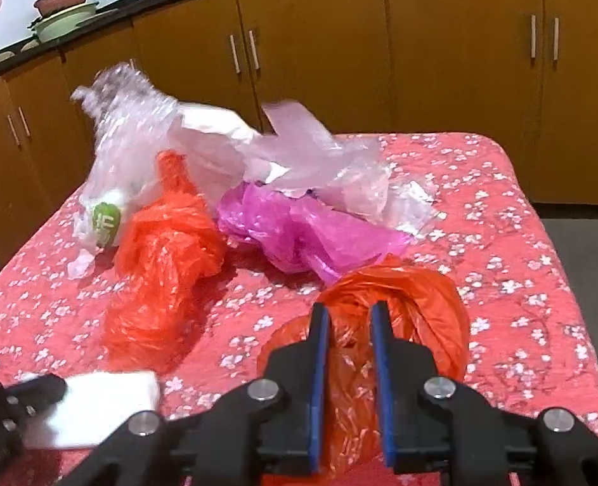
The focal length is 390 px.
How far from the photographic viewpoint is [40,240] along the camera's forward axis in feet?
1.323

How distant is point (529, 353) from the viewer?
18.0 cm

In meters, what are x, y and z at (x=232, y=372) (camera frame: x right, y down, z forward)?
(-0.040, 0.076, 0.218)

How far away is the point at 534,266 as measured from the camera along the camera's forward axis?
0.229 m

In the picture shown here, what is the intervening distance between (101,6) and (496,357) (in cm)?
218.1

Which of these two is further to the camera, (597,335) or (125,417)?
(597,335)

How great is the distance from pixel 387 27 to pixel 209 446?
95.7 cm

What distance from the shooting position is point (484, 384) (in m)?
0.175

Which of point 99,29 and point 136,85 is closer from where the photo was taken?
point 136,85

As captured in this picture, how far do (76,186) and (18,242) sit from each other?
32.4cm

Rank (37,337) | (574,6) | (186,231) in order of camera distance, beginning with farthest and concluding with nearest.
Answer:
1. (574,6)
2. (37,337)
3. (186,231)

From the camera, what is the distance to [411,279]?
130 mm

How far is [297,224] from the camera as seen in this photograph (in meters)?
0.236

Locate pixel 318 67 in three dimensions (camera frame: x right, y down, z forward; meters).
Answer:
(0.042, -0.450, 0.929)

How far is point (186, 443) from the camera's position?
0.070 meters

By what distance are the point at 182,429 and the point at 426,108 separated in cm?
98.4

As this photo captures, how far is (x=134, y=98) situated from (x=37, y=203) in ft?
3.900

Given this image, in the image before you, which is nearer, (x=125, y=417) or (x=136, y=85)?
(x=125, y=417)

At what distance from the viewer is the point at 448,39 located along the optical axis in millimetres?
782

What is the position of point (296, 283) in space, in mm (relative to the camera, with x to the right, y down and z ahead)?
(-2, 28, 269)

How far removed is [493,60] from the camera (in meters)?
0.777

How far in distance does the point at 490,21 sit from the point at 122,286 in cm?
90.7

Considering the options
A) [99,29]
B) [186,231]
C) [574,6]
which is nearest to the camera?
[186,231]
